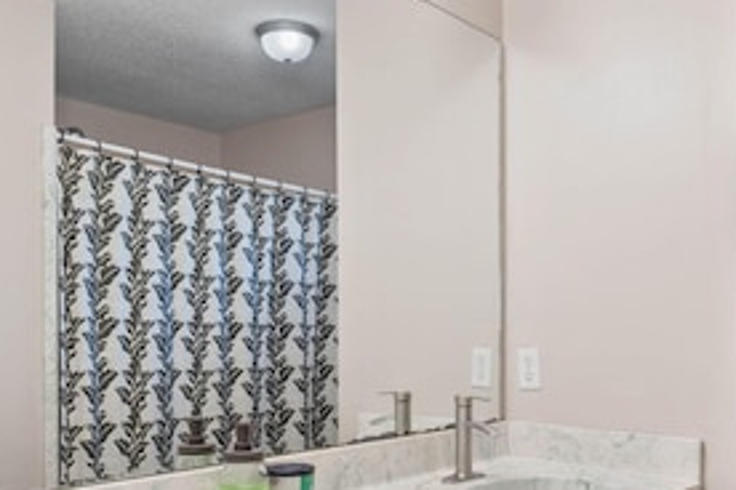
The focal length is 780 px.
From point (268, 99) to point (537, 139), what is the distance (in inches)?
30.8

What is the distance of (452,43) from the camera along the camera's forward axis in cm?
214

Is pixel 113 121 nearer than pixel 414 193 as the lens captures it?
Yes

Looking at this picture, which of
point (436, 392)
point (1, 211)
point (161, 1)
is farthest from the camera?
point (436, 392)

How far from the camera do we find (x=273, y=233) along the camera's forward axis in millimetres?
1722

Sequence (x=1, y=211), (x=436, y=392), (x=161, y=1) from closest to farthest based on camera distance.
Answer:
(x=1, y=211) → (x=161, y=1) → (x=436, y=392)

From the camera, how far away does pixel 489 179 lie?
7.14 feet

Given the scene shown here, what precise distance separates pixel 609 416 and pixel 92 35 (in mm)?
1443

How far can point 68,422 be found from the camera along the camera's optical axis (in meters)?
1.36

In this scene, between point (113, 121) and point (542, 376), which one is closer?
point (113, 121)

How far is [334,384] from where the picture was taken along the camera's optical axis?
180 cm

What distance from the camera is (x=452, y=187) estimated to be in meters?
2.13

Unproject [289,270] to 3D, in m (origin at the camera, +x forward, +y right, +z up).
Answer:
(1.75, -0.17, -0.06)

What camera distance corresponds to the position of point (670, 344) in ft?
6.02

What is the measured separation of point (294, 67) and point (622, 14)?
2.85 feet

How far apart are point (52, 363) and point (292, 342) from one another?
518 mm

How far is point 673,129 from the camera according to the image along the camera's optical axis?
1888mm

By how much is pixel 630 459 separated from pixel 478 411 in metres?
0.43

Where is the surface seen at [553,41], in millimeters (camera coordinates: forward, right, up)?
(2146, 514, 547)

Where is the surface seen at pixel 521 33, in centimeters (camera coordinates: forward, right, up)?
(222, 44, 58)

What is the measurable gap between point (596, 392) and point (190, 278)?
3.51 feet

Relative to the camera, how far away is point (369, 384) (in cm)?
188
